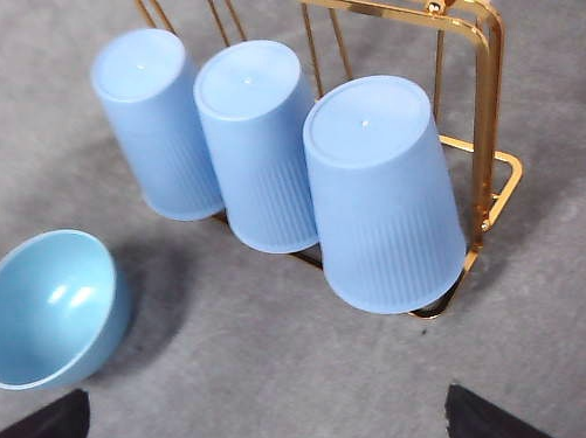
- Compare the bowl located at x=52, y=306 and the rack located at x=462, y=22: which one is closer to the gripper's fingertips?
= rack
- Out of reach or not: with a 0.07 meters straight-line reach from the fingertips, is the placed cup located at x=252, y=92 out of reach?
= yes
